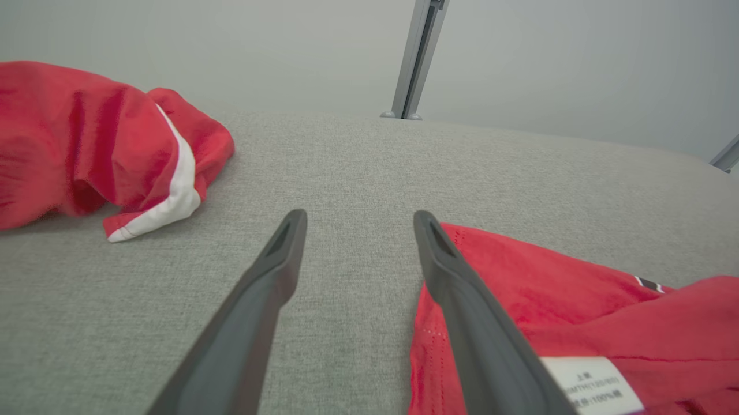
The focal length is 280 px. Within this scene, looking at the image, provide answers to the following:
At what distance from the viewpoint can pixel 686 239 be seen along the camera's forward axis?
0.268m

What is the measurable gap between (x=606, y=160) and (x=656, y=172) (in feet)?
0.241

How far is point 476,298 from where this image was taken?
0.229 ft

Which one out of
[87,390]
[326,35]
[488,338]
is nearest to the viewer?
[488,338]

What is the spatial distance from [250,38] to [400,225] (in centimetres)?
56.4

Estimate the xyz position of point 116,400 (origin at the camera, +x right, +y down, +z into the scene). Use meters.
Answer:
(-0.118, 0.094, 0.126)

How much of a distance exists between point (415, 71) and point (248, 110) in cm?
45.3

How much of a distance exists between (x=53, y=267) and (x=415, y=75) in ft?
2.207

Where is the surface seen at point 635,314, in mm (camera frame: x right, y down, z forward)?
(147, 63, 149)

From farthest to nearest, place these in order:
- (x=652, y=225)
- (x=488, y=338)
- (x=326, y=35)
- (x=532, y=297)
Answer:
1. (x=326, y=35)
2. (x=652, y=225)
3. (x=532, y=297)
4. (x=488, y=338)

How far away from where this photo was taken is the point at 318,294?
0.580 feet

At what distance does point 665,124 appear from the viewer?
30.96 inches

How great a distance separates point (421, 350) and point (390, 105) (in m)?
0.629

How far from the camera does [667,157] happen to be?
1.449 ft

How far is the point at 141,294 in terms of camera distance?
0.534 feet

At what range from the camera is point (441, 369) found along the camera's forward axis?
0.142 metres

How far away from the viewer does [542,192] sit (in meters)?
0.289

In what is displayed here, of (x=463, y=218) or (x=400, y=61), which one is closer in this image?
(x=463, y=218)

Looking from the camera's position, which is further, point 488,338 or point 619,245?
point 619,245

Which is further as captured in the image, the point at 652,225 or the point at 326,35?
the point at 326,35

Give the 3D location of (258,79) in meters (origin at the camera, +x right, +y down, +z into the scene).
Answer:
(-0.244, -0.273, 0.631)

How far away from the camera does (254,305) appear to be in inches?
2.73
